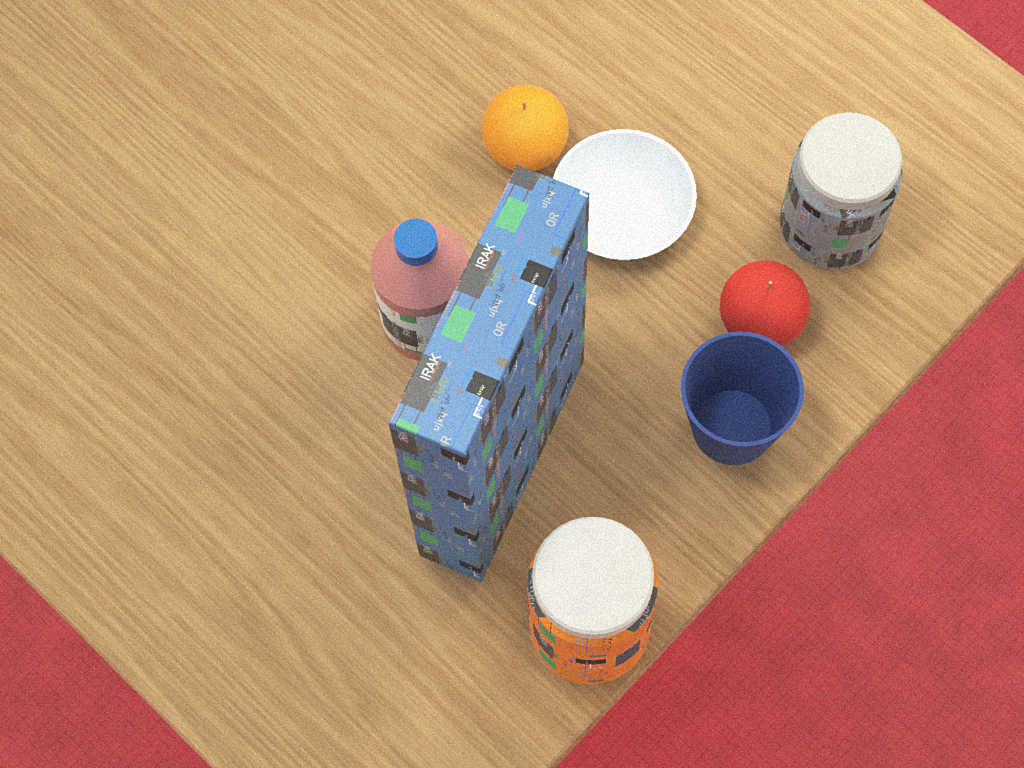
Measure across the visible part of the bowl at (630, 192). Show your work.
Real span: about 10.4 cm
Endpoints: (601, 132), (659, 250)
Span in the image = sqrt((659 - 601)^2 + (250 - 132)^2) = 131 px
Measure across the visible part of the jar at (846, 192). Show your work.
Real span: about 7.6 cm
Endpoints: (790, 174), (891, 207)
Span in the image = sqrt((891 - 790)^2 + (207 - 174)^2) = 106 px
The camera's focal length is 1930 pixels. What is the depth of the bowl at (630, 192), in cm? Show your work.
Depth = focal length * real span / span in the image = 1930 * 10.4 / 131 = 153.2 cm
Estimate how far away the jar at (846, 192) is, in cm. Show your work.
Depth = focal length * real span / span in the image = 1930 * 7.6 / 106 = 138.4 cm
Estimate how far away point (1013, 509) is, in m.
2.305
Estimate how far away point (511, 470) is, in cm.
131.6
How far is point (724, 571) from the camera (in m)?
1.385
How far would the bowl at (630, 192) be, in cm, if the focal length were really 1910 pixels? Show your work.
Depth = focal length * real span / span in the image = 1910 * 10.4 / 131 = 151.6 cm
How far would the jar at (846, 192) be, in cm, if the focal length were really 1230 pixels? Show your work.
Depth = focal length * real span / span in the image = 1230 * 7.6 / 106 = 88.2 cm
